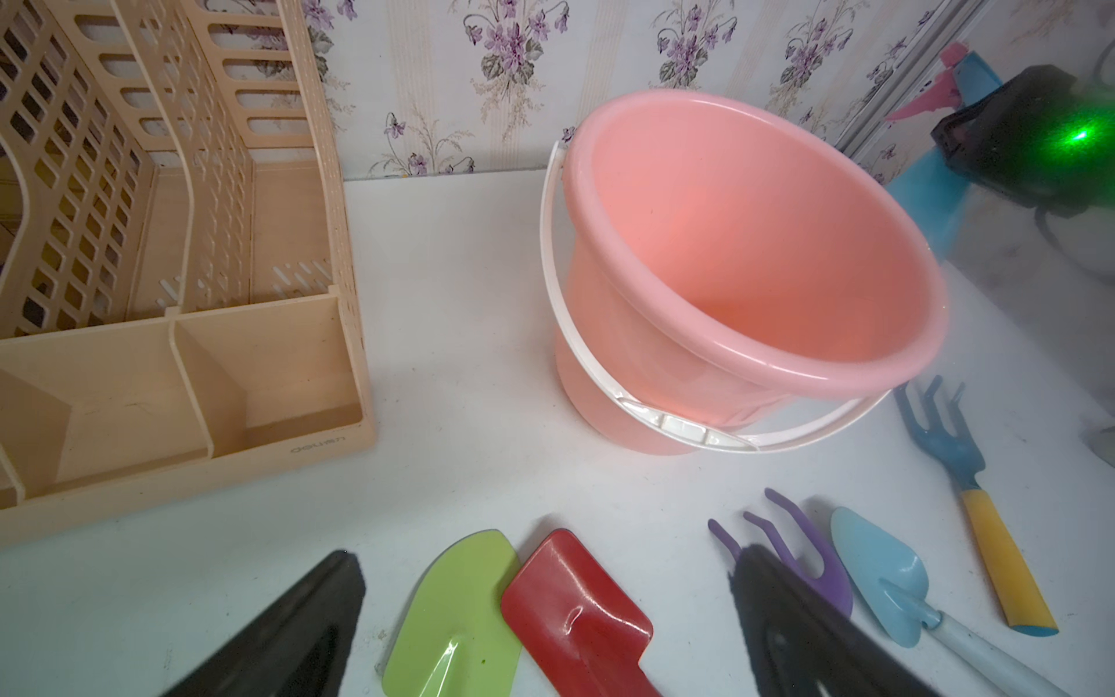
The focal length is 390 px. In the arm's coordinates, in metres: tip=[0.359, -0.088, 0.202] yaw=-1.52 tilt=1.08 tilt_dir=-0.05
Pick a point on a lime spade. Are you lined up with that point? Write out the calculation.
Lime spade: pixel (452, 621)
Spot straight below the gripper: (496, 606)
Offset right in the image ≈ -0.025 m
Offset up in the image ≈ -0.007 m
Image right, in the arm's axes = (cos(yaw), sin(yaw)) = (cos(-1.52), sin(-1.52)) = (0.051, -0.999)
Image up, in the arm's axes = (-sin(yaw), cos(yaw)) = (0.999, 0.051)
Move = offset right × image right + offset up × image up = -0.025 × (0.051, -0.999) + (-0.007) × (0.999, 0.051) = (-0.008, 0.025) m
Goal = tip + move = (0.359, -0.088) + (-0.008, 0.025) = (0.351, -0.063) m
Length of the move = √((-0.008)² + 0.025²) = 0.026 m
Lined up (within 0.02 m)? 0.026 ≥ 0.02, so no
